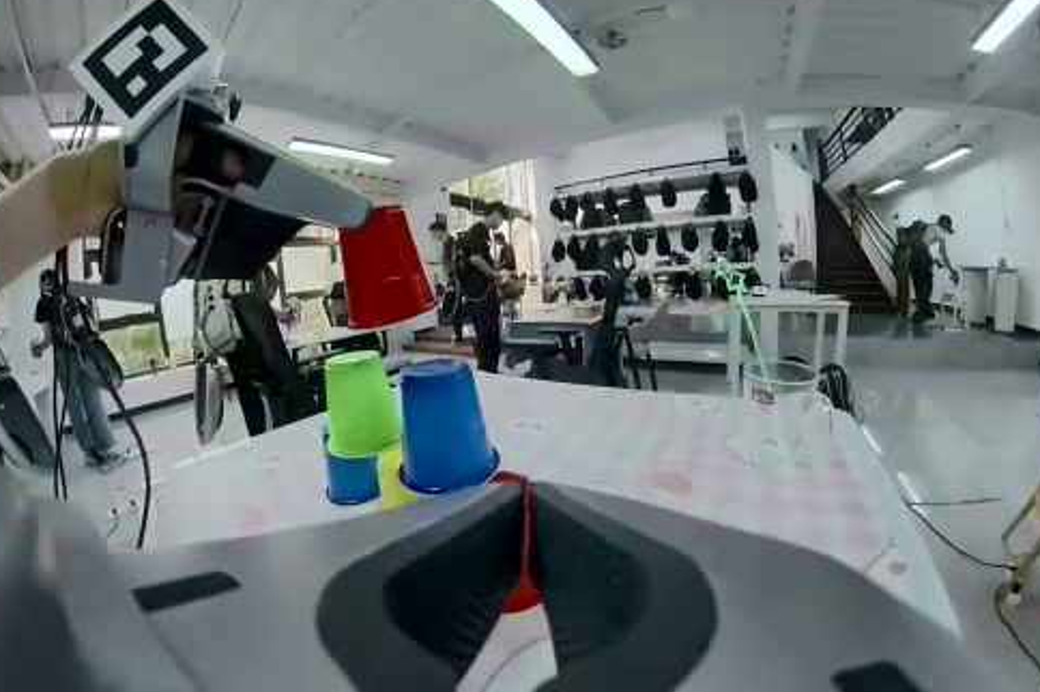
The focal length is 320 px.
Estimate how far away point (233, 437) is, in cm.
203.4
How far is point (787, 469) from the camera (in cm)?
26.9
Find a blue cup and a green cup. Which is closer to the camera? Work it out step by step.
Blue cup: at (450, 452), depth ≈ 19.2 cm
Green cup: at (364, 417), depth ≈ 24.6 cm
Comparison: 19.2 < 24.6
Answer: blue cup
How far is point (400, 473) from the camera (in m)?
0.207
